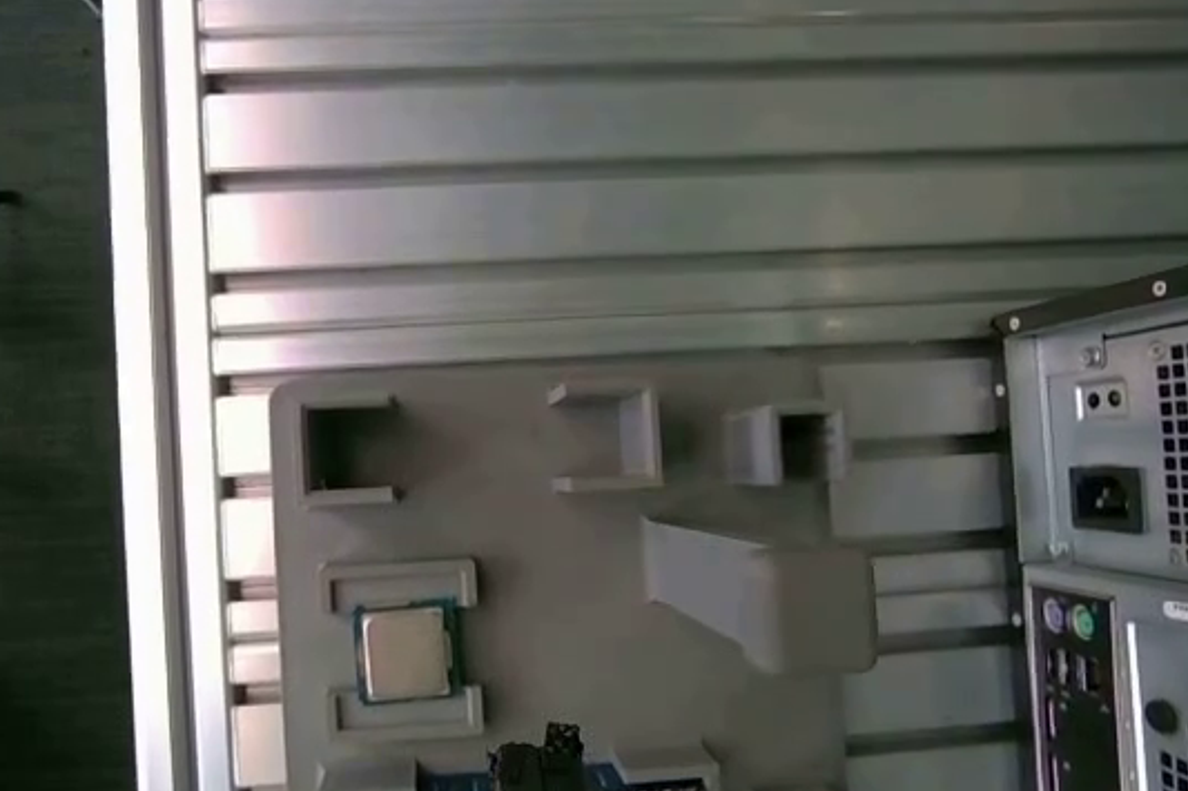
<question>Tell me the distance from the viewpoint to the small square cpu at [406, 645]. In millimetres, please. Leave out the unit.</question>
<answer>324</answer>
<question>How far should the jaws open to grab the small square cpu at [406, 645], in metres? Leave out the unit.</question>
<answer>0.037</answer>
